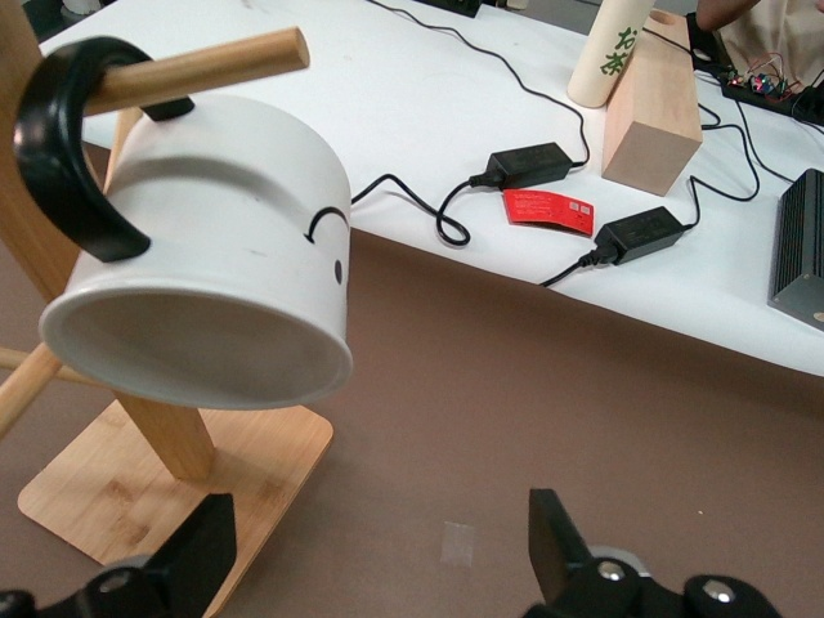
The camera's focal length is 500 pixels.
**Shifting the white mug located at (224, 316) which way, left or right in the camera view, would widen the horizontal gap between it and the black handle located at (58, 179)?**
Right

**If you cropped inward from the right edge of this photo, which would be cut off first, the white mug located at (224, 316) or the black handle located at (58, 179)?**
The white mug

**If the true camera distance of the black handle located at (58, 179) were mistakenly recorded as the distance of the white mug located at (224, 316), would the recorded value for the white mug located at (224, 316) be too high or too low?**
Too low

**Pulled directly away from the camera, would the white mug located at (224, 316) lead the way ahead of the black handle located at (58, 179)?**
Yes

